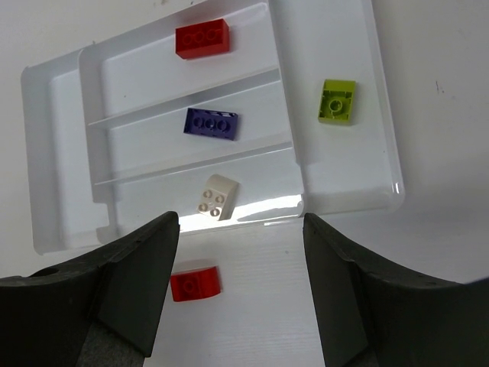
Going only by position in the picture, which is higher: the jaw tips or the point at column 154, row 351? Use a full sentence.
The jaw tips are higher in the picture.
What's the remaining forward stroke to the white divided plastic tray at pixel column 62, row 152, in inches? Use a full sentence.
Measured along the approach axis, the fingertips are short of the white divided plastic tray at pixel column 62, row 152 by 9.3 inches.
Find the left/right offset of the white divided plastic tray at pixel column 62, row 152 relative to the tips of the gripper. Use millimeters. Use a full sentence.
The side offset from the fingertips to the white divided plastic tray at pixel column 62, row 152 works out to 279 millimeters left.
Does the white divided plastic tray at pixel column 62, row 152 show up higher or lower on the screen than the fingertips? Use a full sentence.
In the photo, the white divided plastic tray at pixel column 62, row 152 appears higher than the fingertips.
